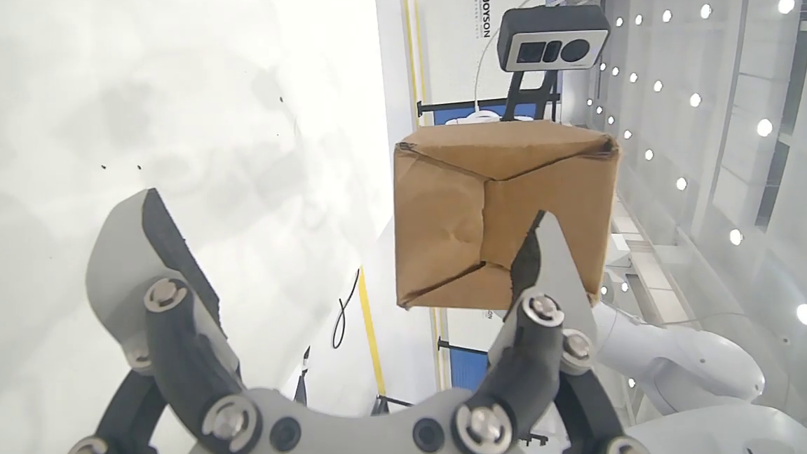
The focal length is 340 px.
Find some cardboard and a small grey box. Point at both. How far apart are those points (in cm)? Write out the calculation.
Cardboard: pixel (470, 188), depth ~ 14.6 cm
Small grey box: pixel (566, 36), depth ~ 21.9 cm
Difference in the image plane ~ 13.8 cm
Depth difference = 21.9 - 14.6 = 7.3 cm
Straight-line distance = sqrt(difference in the image plane**2 + depth difference**2) = sqrt(13.8**2 + 7.3**2) = 15.6 cm
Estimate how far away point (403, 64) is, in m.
2.818
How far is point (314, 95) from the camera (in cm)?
46.2
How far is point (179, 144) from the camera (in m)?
0.274
